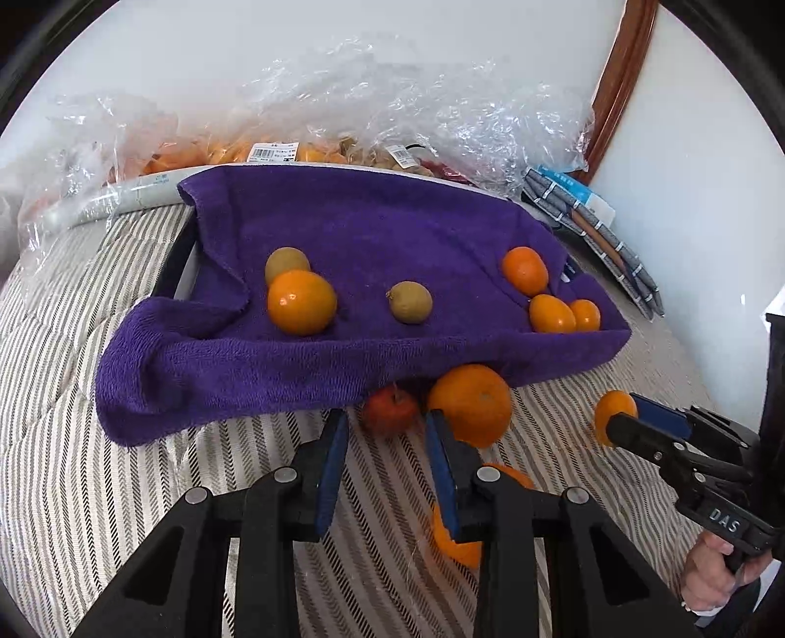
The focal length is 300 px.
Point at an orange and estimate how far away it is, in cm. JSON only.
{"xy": [300, 300], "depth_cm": 13.4}
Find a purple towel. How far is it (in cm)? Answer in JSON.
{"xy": [208, 357], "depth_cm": 9.7}
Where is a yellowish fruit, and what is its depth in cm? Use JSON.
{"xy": [284, 260], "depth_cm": 15.5}
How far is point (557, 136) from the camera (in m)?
0.265
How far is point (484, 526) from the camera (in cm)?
6.5
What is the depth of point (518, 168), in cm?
31.8
